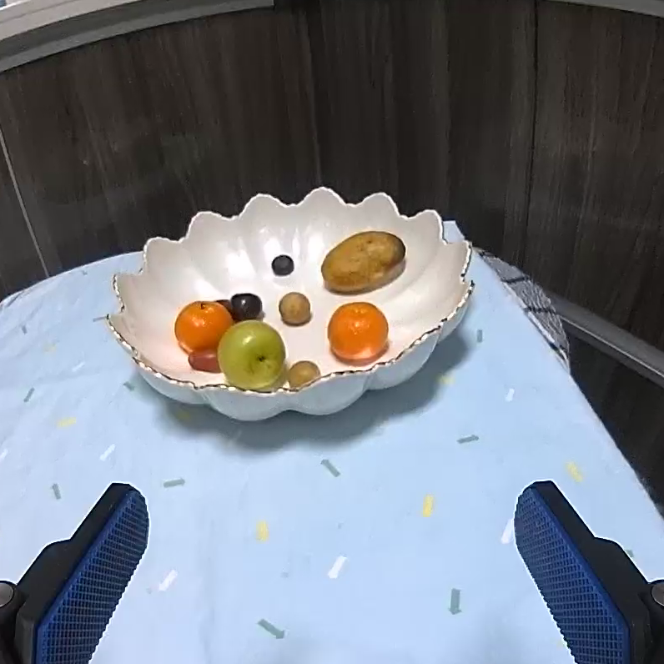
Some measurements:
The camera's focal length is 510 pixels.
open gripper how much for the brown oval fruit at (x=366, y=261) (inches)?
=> 2.0
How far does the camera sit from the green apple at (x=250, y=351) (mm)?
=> 349
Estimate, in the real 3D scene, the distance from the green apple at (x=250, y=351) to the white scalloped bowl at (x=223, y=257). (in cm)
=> 17.3
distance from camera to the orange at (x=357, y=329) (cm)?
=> 37.0
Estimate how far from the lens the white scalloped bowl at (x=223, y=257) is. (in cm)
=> 48.9
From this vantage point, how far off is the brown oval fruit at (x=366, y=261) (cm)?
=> 44.0
